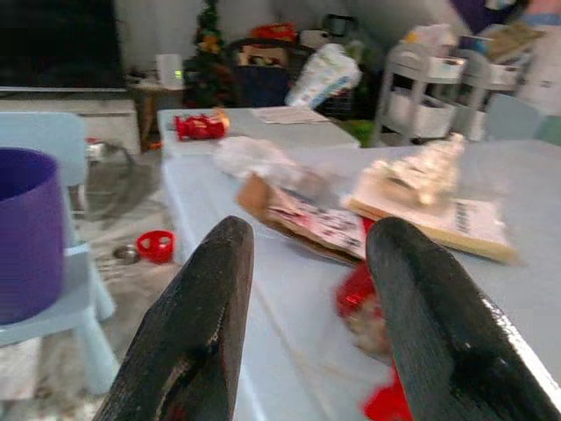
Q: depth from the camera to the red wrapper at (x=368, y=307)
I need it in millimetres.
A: I'd estimate 239 millimetres.
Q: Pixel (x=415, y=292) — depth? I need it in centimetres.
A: Pixel (x=415, y=292) sits about 7 centimetres away.
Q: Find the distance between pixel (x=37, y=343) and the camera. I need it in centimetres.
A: Roughly 103 centimetres.
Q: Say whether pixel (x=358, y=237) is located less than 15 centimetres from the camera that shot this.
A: no
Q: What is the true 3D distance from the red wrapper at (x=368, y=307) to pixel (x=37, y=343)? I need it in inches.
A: I get 45 inches.
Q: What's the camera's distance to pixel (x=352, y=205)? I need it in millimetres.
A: About 355 millimetres from the camera.
